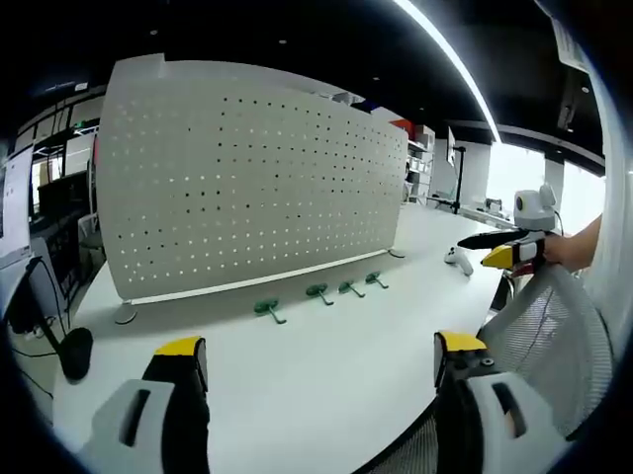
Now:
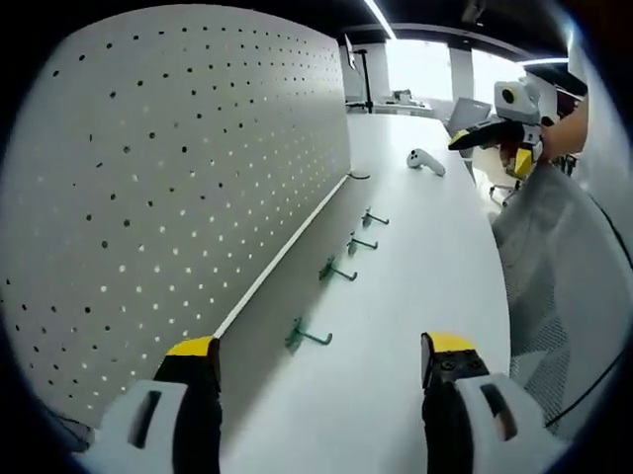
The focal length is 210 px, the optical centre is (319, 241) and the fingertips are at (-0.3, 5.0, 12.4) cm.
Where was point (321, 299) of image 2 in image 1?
[298, 304]
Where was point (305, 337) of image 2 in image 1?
[271, 314]
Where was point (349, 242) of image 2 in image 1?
[342, 284]
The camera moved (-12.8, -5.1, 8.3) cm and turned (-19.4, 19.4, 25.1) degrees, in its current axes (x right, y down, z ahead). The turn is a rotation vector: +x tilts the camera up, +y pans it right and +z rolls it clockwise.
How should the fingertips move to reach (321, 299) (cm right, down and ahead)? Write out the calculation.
Match in image 1: (298, 304)
Lens distortion: small
Corrected for the turn = (298, 304) rotated by (19.4, -19.4, -25.1) degrees = (241, 253)
Parallax in x = 241 - 321 = -80 px
Pixels from centre = 241 - 319 = -78 px
Depth = (focal length · move right - pixels from centre · move ahead) / parallax = (210 · (-12.8) - (-78) · 8.3) / (-80) = (-2688 - (-647.4)) / (-80) = -2040.6 / (-80) = 25.5 cm
Right of the camera ≈ 0.3 cm
Down from the camera ≈ 7.3 cm
Offset = (right, down, depth) - fingertips = (0.3, 7.3, 25.5) - (-0.3, 5.0, 12.4) = (0.6, 2.3, 13.1) cm
Is that point where the fingertips would close? no
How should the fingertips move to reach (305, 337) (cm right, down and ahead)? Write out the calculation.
Match in image 1: (271, 314)
Lens distortion: small
Corrected for the turn = (271, 314) rotated by (19.4, -19.4, -25.1) degrees = (219, 275)
Parallax in x = 219 - 305 = -86 px
Pixels from centre = 219 - 319 = -100 px
Depth = (focal length · move right - pixels from centre · move ahead) / parallax = (210 · (-12.8) - (-100) · 8.3) / (-86) = (-2688 - (-830)) / (-86) = -1858 / (-86) = 21.6 cm
Right of the camera ≈ -1.5 cm
Down from the camera ≈ 10.7 cm
Offset = (right, down, depth) - fingertips = (-1.5, 10.7, 21.6) - (-0.3, 5.0, 12.4) = (-1.2, 5.7, 9.2) cm
Is that point where the fingertips would close? no
